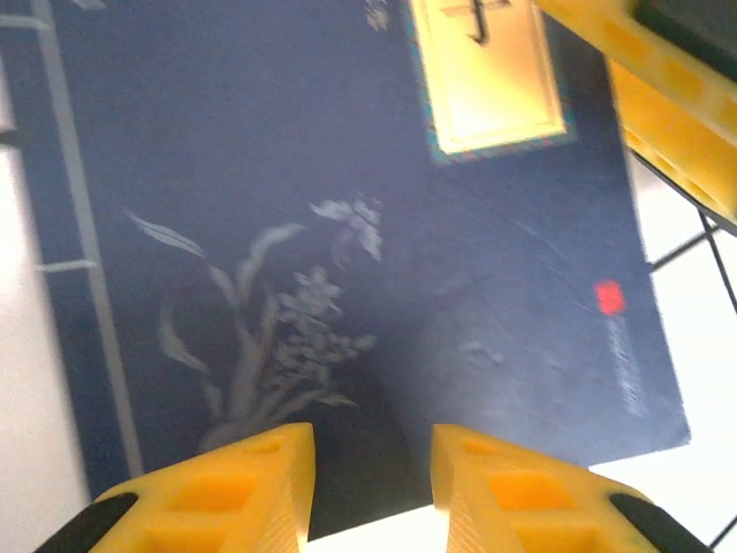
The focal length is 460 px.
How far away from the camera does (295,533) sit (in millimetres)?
76

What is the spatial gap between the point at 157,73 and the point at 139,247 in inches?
1.43

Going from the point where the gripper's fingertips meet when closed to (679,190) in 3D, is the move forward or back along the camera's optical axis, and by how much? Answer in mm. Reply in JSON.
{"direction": "forward", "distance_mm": 39}

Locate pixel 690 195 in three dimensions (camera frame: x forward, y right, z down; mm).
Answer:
(130, 93, -24)

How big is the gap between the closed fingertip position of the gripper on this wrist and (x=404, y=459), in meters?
0.011

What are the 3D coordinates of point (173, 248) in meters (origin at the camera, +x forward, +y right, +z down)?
(0.093, -0.039, -0.006)

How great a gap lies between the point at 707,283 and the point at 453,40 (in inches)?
5.75

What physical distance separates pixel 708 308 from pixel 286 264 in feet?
0.557

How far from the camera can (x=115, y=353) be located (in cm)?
9.1

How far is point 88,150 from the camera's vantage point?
0.299ft

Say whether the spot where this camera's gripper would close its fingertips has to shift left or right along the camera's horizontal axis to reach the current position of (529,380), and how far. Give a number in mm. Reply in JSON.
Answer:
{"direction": "right", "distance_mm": 35}

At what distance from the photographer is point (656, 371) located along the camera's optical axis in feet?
0.334

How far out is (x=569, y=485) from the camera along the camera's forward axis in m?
0.067

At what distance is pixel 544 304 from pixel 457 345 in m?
0.022

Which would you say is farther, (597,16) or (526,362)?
(526,362)

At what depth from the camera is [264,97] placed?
9.7 cm

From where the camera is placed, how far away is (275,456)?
0.076 metres

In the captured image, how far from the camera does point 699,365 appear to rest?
0.554 feet

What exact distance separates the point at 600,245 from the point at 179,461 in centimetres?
10.4

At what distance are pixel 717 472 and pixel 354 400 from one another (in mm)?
154

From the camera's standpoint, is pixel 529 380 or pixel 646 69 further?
pixel 529 380

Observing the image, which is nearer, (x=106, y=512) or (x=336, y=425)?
(x=106, y=512)

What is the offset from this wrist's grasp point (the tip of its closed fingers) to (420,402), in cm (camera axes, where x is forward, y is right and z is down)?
(0.6, 1.1, -0.7)

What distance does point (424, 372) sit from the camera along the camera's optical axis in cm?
10.0

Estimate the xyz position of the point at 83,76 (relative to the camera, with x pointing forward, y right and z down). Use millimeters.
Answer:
(91, -57, -41)
